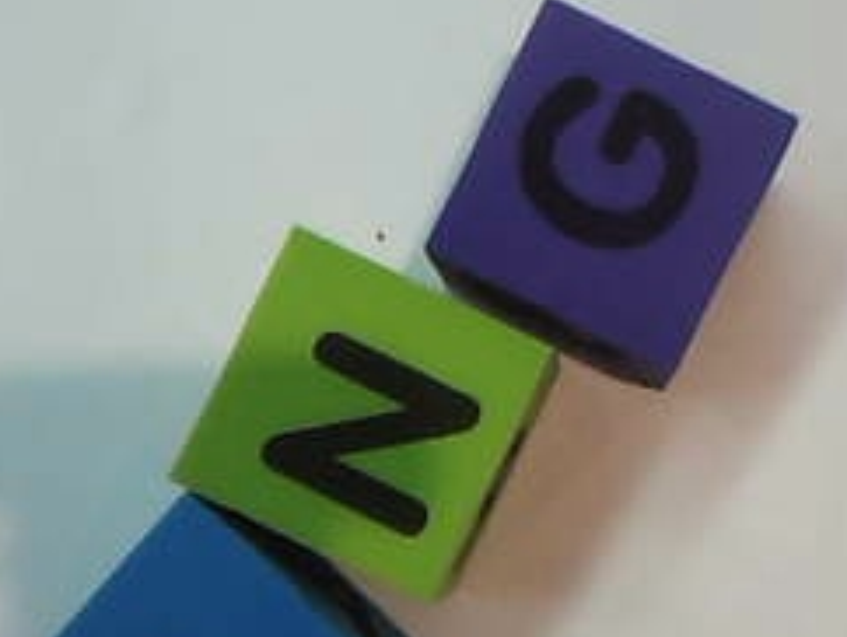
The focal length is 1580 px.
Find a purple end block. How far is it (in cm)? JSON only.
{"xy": [610, 190], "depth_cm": 27.6}
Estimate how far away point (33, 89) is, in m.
0.330
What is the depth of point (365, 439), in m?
0.272
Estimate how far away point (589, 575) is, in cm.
31.9
